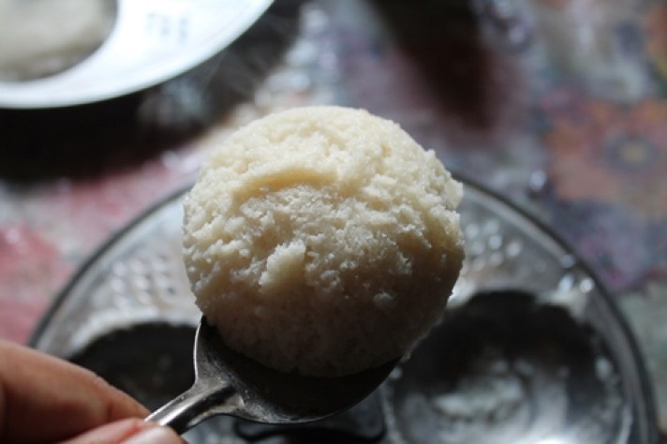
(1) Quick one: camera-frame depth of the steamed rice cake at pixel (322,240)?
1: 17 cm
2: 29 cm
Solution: 2
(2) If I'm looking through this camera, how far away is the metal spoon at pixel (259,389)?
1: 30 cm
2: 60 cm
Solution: 1
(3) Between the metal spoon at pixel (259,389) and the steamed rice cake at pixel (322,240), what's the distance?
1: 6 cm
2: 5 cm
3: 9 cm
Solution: 2
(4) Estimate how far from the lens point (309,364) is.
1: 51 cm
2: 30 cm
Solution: 2
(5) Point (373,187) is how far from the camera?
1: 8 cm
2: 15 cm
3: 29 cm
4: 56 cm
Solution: 3
